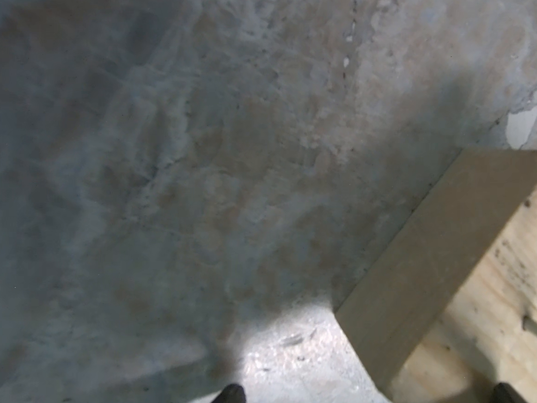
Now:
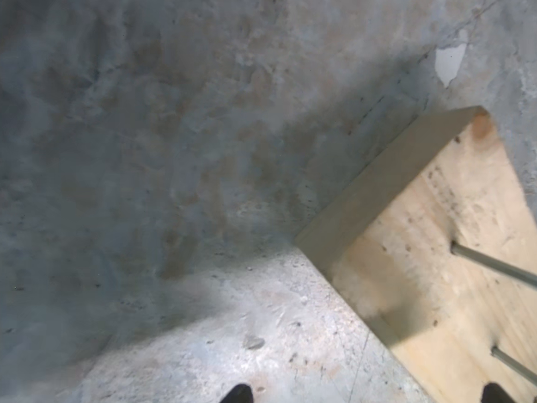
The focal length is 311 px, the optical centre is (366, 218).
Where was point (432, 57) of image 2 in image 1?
[503, 122]
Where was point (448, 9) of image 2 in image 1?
[524, 70]
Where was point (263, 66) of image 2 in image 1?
[328, 147]
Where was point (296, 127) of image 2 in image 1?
[358, 209]
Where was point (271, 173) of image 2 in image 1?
[330, 259]
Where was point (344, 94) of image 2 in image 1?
[409, 170]
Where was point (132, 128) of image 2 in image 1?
[189, 224]
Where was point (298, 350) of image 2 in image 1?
out of view
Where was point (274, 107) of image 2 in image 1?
[337, 189]
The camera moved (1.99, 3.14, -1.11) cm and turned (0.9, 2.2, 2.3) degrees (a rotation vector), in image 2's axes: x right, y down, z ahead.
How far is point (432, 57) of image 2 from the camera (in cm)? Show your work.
Same point in image 1: (503, 122)
Lens distortion: small, but non-square pixels can throw off triangulation
Depth by eye ~ 14.0 cm
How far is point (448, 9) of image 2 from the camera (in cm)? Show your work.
Same point in image 1: (524, 70)
Lens distortion: small, but non-square pixels can throw off triangulation
Depth by eye ~ 14.0 cm
